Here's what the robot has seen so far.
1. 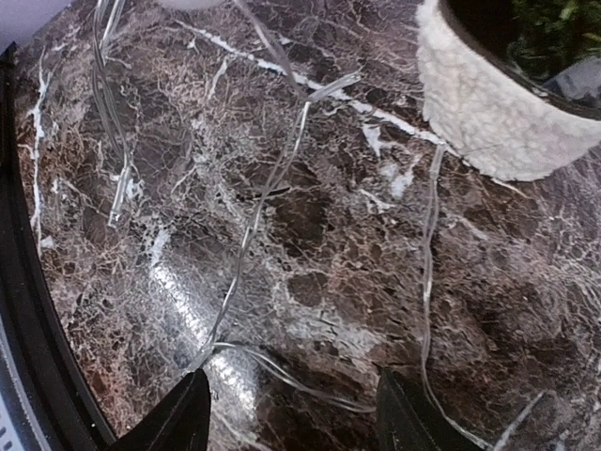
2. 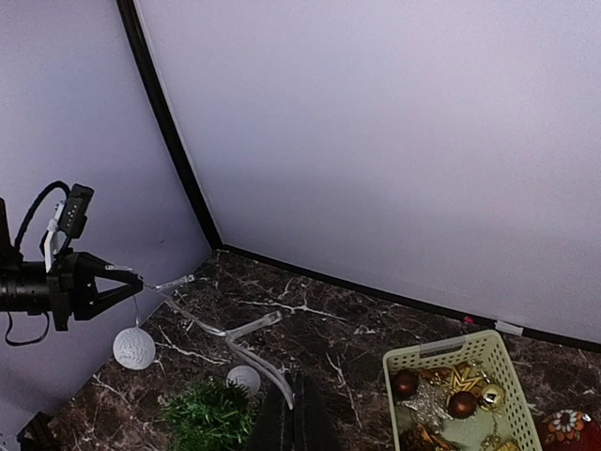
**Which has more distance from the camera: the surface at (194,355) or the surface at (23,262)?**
The surface at (194,355)

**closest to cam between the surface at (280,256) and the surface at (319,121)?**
The surface at (319,121)

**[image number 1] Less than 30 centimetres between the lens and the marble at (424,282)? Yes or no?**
Yes

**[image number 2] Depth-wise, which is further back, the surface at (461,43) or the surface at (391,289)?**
The surface at (391,289)

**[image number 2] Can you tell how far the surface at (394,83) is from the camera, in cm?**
42.6 centimetres

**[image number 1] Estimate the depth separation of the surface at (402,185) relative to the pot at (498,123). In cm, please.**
4.4 centimetres

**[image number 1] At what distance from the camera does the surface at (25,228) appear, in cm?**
17.6 centimetres

